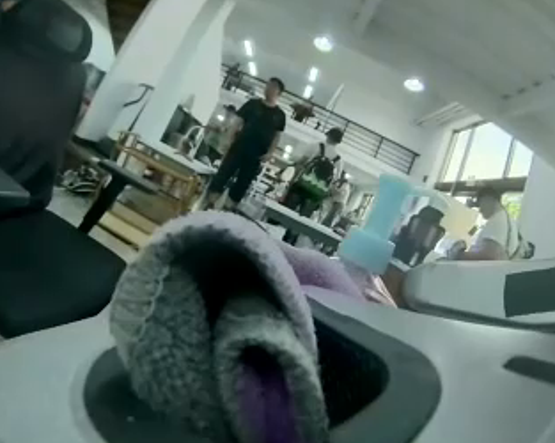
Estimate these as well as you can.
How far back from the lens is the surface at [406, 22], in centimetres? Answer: 204.7 centimetres
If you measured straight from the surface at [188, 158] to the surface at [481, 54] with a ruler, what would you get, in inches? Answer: 121.1 inches
